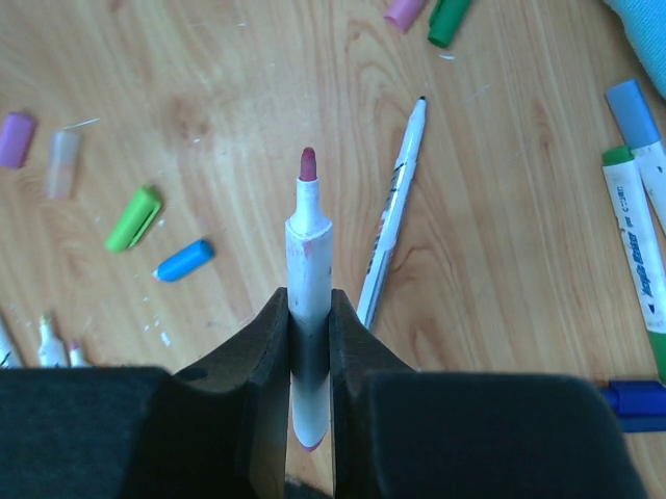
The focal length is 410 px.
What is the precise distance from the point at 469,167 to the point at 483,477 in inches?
7.51

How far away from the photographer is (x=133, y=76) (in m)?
0.216

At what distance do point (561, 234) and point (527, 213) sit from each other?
20mm

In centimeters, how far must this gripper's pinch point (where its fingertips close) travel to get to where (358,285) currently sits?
7.5

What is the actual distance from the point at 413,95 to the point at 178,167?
13.1 centimetres

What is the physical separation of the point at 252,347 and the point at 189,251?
0.147m

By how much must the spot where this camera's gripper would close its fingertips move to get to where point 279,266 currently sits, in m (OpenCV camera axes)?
(-0.022, -0.009, 0.076)

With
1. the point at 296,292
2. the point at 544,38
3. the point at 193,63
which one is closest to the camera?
the point at 296,292

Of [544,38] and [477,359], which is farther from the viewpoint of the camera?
[477,359]

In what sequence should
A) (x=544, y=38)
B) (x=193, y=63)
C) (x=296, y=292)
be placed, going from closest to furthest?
1. (x=296, y=292)
2. (x=544, y=38)
3. (x=193, y=63)

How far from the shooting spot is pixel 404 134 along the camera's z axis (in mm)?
203

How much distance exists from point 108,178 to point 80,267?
59mm

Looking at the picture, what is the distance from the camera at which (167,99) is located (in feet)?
0.710

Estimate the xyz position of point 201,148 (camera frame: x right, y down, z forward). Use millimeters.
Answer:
(-70, -53, 219)

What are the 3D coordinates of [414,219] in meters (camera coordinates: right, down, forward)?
(0.044, -0.014, 0.210)

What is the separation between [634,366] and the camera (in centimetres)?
20.8

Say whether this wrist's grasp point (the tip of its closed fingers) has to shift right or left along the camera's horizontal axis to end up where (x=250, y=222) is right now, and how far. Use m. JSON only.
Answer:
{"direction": "left", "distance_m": 0.037}

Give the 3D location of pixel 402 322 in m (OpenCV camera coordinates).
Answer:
(0.039, 0.041, 0.221)

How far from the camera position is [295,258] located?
0.354 ft

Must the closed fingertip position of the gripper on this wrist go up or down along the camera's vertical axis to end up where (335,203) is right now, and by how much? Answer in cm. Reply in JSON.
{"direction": "up", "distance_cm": 4.3}

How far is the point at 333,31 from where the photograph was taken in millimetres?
199

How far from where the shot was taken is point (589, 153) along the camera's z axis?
0.631ft

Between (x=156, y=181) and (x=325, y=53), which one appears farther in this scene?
(x=156, y=181)

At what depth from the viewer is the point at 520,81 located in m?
0.191

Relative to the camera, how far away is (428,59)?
19.5 centimetres

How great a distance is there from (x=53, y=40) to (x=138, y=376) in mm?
261
